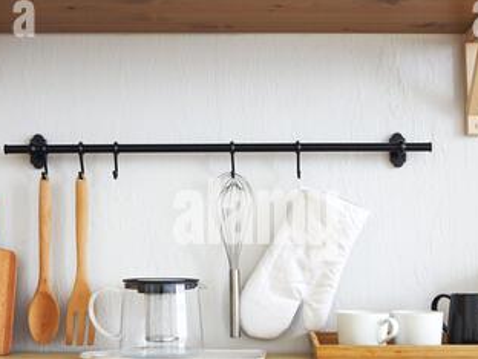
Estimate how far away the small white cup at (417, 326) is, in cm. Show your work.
Edges: (391, 314), (443, 314)
True span across the line of sight ≈ 8.1 cm
Span in the image = 443 − 391 = 52 px
Focal length ≈ 670 px
Depth = focal length × true span / span in the image = 670 × 8.1 / 52 = 104.4 cm
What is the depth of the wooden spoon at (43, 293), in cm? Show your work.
Edges: (43, 174), (43, 345)
True span across the line of sight ≈ 29.7 cm
Span in the image = 345 − 174 = 171 px
Depth = focal length × true span / span in the image = 670 × 29.7 / 171 = 116.4 cm
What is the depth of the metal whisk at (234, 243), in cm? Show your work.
Edges: (235, 172), (234, 338)
True span across the line of sight ≈ 29.7 cm
Span in the image = √((235 − 234)² + (338 − 172)²) = 166 px
Depth = focal length × true span / span in the image = 670 × 29.7 / 166 = 119.9 cm
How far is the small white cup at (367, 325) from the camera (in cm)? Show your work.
Edges: (336, 327), (398, 327)
True span across the line of sight ≈ 9.7 cm
Span in the image = 398 − 336 = 62 px
Depth = focal length × true span / span in the image = 670 × 9.7 / 62 = 104.8 cm
